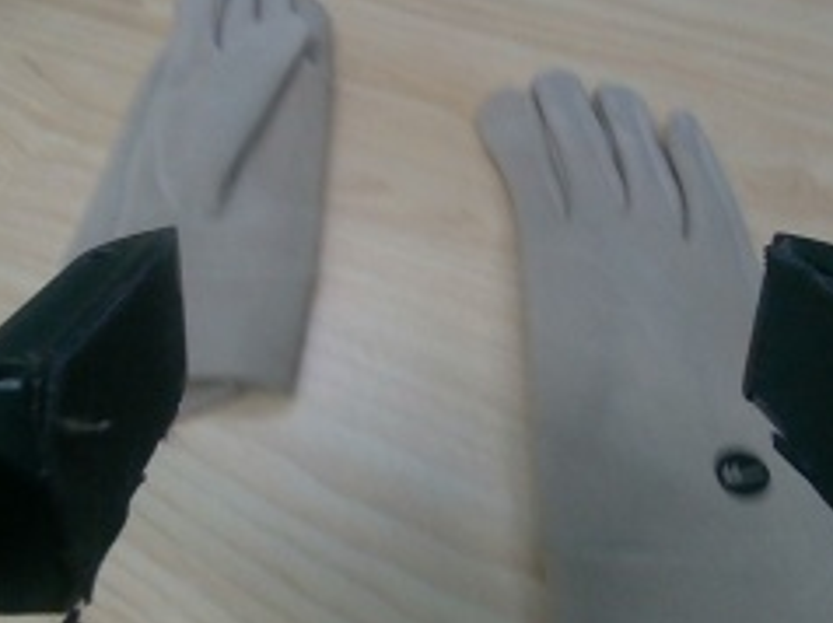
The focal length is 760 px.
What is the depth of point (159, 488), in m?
0.224
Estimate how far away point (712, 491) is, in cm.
20.9
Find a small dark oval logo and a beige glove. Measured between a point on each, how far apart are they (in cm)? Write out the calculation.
Small dark oval logo: pixel (740, 467), depth ~ 21.3 cm
Beige glove: pixel (215, 173), depth ~ 28.0 cm
Offset across the image ~ 18.6 cm
Depth offset = 28.0 - 21.3 = 6.7 cm
Straight-line distance = sqrt(offset across the image**2 + depth offset**2) = sqrt(18.6**2 + 6.7**2) = 19.8 cm
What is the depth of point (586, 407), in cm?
22.1
